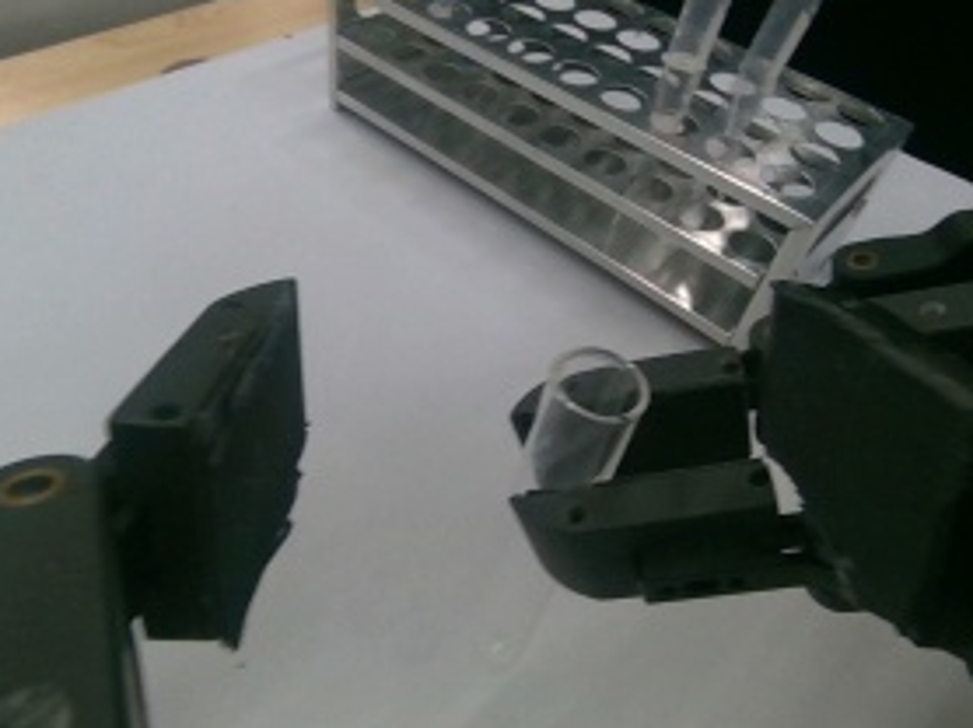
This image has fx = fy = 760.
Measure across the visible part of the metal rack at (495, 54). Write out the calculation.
True span ≈ 11.4 cm
Edge pixels: (519, 213), (647, 9)
Apparent span = √((647 − 519)² + (213 − 9)²) = 241 px
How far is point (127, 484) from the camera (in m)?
0.072
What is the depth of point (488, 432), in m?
0.268
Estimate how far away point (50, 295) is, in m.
0.291
